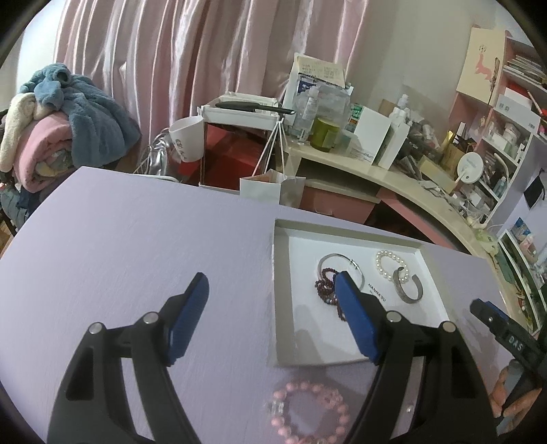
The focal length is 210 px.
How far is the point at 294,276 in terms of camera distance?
25.4 cm

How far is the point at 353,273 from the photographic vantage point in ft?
0.903

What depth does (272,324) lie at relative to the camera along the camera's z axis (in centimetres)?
18.8

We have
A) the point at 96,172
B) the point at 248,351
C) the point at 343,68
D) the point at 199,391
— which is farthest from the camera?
the point at 343,68

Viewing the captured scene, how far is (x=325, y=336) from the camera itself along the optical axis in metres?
0.201

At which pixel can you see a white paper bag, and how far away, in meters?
(269,190), 0.562 meters

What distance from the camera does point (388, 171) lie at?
695mm

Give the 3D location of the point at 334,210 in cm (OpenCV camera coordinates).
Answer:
(22.4, -4.6, 74.1)

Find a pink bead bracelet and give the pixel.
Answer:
[309,413]

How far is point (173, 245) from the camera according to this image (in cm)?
24.5

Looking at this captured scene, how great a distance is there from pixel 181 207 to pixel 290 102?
0.522m

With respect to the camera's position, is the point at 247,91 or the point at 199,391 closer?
the point at 199,391

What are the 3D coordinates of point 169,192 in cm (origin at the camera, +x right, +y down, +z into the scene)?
(-17.2, -5.2, 31.7)

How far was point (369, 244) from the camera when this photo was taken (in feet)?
1.049

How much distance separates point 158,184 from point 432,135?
118.4 centimetres

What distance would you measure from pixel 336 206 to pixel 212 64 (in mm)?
774

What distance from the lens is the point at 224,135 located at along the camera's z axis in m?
0.635

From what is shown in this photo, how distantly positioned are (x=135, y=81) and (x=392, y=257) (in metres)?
1.128

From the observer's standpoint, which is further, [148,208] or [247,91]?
[247,91]

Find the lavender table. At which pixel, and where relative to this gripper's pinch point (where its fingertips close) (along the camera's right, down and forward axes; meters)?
(136, 239), offset (-0.180, -0.014, 0.105)
